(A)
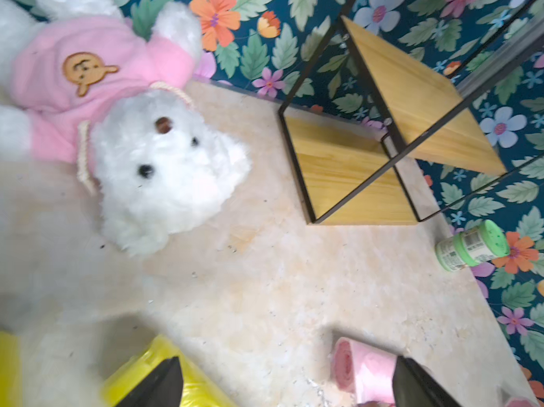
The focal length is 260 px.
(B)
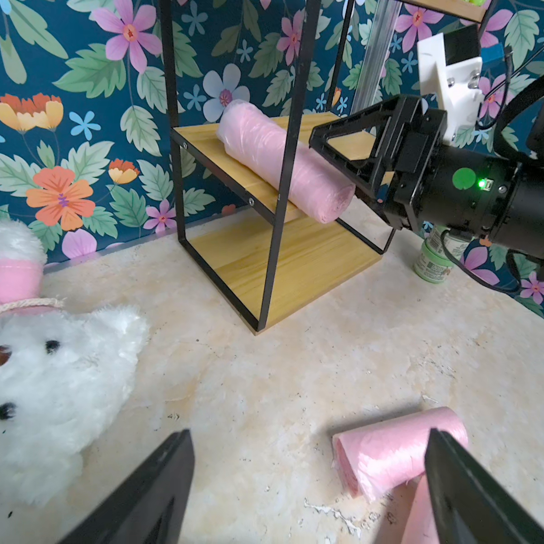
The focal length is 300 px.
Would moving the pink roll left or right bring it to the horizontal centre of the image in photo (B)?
left

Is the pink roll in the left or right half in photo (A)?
right

